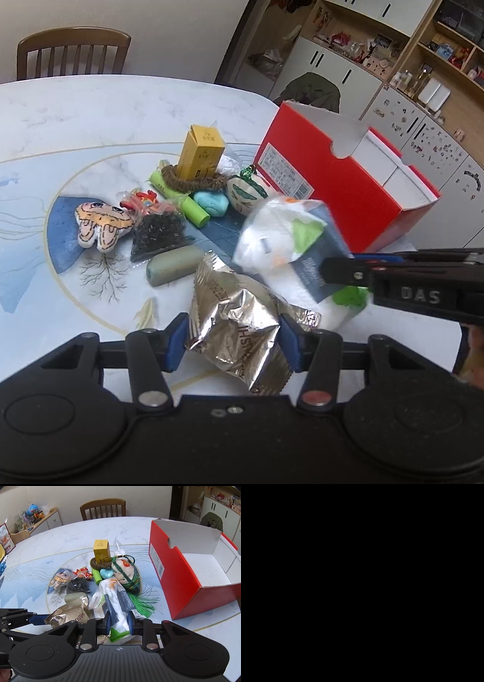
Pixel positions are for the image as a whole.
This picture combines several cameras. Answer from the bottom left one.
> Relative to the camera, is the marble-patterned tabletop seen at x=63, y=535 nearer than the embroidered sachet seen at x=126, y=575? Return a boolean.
False
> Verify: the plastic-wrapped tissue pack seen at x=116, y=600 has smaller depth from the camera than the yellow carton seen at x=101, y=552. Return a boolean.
True
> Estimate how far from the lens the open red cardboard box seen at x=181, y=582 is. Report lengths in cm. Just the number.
15.8
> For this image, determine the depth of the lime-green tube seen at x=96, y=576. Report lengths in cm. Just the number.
25.6
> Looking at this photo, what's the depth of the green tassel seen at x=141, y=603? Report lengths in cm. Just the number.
22.4
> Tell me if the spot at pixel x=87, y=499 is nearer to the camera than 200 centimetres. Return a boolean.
True
